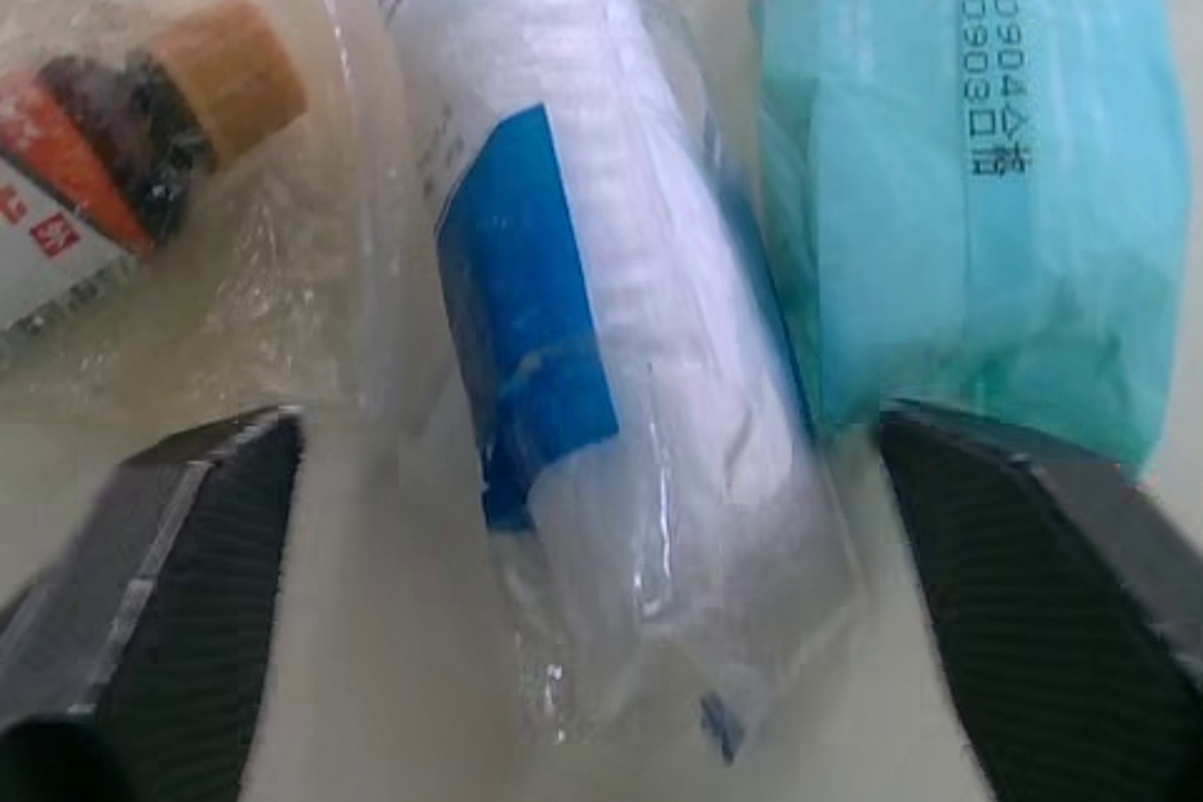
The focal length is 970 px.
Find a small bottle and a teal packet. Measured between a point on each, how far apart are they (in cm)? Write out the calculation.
Small bottle: at (28, 224), depth ≈ 11.8 cm
Teal packet: at (983, 109), depth ≈ 11.1 cm
Gap in the image plane ≈ 11.4 cm
Depth gap = 11.8 − 11.1 = 0.7 cm
Straight-line distance = √(gap in the image plane² + depth gap²) = √(11.4² + 0.7²) = 11.4 cm
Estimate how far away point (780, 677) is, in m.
0.091
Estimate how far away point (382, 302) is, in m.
0.129
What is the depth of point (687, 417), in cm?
9.5
